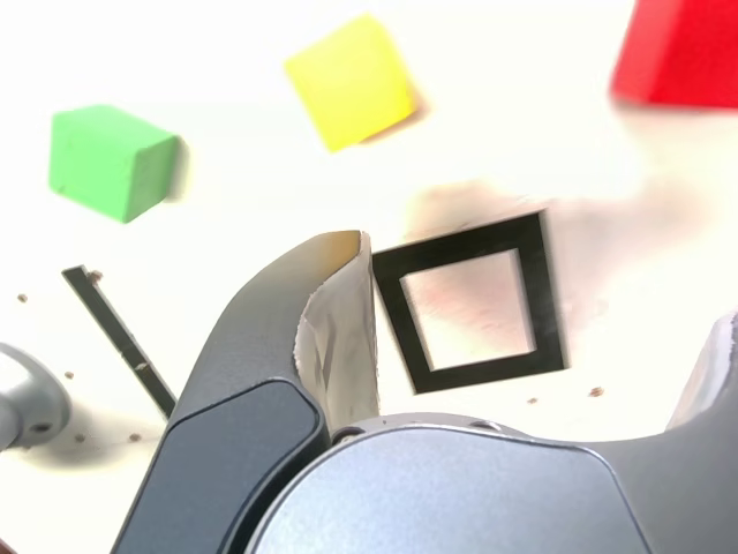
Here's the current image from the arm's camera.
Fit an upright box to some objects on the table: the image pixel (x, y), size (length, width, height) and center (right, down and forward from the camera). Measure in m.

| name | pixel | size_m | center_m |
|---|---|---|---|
| green block | [108, 161] | [0.041, 0.038, 0.042] | [-0.121, -0.058, 0.219] |

